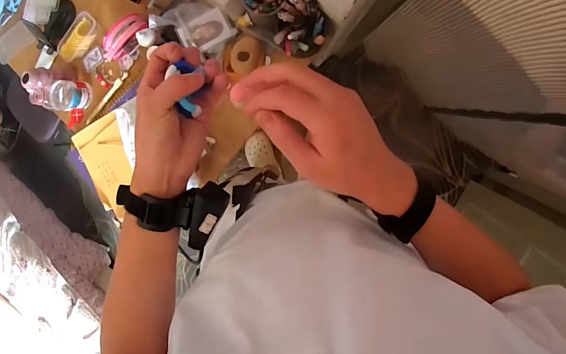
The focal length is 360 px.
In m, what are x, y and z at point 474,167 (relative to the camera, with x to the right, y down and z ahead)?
(0.794, -0.041, 1.351)

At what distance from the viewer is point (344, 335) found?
8.64 inches

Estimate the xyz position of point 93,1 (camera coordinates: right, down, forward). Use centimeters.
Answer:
(-41.9, -38.1, 64.5)

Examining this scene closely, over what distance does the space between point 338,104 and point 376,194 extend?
0.085 meters

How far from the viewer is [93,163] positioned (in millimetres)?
709

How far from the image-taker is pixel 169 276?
0.354m

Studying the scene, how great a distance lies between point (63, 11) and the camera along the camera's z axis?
0.649 metres

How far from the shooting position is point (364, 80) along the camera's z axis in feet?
4.480

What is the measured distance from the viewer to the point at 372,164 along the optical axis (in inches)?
11.70

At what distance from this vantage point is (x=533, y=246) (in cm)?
84.1

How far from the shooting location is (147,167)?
32.4 cm

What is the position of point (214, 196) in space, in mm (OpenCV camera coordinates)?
(-68, 19, 354)

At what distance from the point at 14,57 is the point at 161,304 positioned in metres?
0.751

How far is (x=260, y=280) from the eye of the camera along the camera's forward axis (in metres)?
0.288
